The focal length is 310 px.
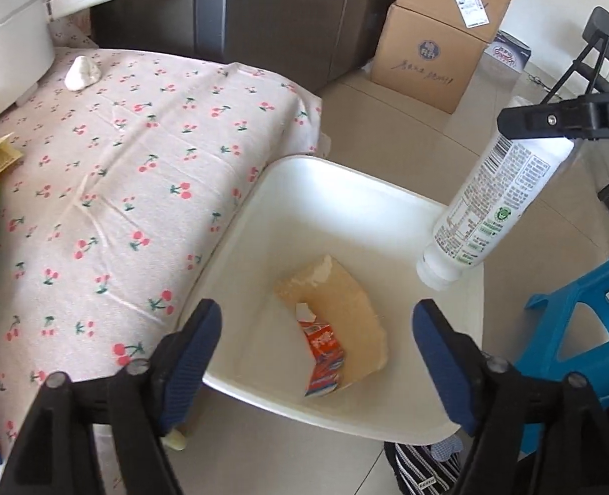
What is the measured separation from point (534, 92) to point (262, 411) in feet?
7.211

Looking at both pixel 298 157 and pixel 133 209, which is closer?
pixel 133 209

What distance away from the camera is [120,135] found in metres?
0.197

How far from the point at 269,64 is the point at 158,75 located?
1.031 feet

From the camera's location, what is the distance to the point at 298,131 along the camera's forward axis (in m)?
0.283

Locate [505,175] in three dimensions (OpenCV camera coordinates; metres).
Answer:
(0.120, -0.041, 0.151)

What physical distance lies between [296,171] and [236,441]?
369mm

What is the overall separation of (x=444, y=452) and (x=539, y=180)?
382 mm

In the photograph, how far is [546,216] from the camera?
721 mm

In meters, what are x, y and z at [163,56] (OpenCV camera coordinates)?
(-0.170, -0.220, 0.283)

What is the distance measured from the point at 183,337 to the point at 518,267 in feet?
2.459

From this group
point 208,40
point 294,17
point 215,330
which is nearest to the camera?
point 215,330

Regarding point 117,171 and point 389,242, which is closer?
point 117,171

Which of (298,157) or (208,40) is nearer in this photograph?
(298,157)

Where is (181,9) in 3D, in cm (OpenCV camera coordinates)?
(-20.8, -38.3, 36.2)

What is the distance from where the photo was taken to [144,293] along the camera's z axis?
0.151 metres

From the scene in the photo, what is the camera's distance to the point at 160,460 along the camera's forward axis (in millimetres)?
45

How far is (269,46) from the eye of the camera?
1.556ft

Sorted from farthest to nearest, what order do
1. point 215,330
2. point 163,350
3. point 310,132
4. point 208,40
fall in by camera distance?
point 208,40 > point 310,132 > point 215,330 > point 163,350

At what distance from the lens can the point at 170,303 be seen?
160mm

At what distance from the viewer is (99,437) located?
0.111 m

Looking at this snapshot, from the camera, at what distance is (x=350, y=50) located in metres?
0.787

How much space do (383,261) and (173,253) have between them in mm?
263
